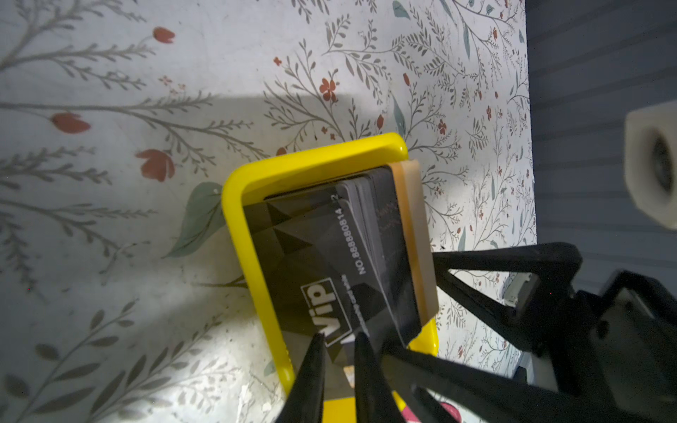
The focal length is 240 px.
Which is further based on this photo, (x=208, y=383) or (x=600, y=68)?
(x=600, y=68)

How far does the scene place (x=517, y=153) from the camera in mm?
385

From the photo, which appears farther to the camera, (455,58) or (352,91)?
(455,58)

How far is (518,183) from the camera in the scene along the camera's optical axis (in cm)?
39.4

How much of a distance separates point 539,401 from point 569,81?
0.57 metres

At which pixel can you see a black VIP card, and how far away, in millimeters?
(300,256), 93 millimeters

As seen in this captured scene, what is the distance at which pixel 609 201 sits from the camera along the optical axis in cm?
42.4

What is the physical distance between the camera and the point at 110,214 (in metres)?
0.08

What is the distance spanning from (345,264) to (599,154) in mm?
575

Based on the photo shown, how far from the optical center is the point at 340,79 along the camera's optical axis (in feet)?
0.49

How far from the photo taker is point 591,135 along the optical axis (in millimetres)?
422

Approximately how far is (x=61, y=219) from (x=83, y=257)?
1.3cm

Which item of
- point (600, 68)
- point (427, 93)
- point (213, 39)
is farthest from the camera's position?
point (600, 68)

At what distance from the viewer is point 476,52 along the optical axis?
28.0cm

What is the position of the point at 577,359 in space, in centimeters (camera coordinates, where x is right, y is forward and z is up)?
(11.9, 11.8, -6.8)

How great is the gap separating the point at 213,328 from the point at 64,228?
6.1 centimetres

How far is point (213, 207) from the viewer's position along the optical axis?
0.340 ft

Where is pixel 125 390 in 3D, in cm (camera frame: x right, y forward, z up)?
(-7.7, 8.6, -6.1)
